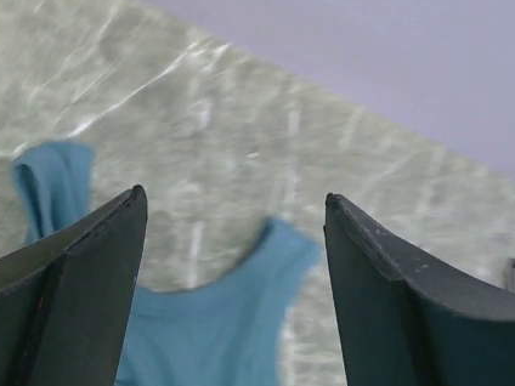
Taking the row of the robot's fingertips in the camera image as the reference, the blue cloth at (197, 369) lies below it.
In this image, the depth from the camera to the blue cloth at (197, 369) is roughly 39.7 centimetres.
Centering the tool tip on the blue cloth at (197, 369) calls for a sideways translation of 4.1 centimetres left.
